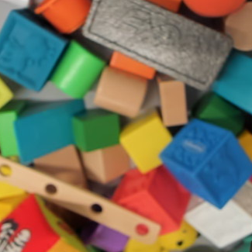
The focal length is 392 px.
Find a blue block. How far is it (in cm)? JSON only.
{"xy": [206, 161], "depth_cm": 34.6}
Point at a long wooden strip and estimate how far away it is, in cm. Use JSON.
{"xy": [27, 179], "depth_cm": 40.1}
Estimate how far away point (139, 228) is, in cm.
40.5
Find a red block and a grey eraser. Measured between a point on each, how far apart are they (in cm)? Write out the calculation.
Red block: at (159, 195), depth: about 39.0 cm
Grey eraser: at (167, 36), depth: about 34.9 cm
Difference in the image plane: about 15.0 cm
Depth difference = 39.0 - 34.9 = 4.1 cm
Straight-line distance = sqrt(difference in the image plane^2 + depth difference^2) = sqrt(15.0^2 + 4.1^2) = 15.6 cm
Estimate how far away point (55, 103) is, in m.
0.420
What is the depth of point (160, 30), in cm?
34.9
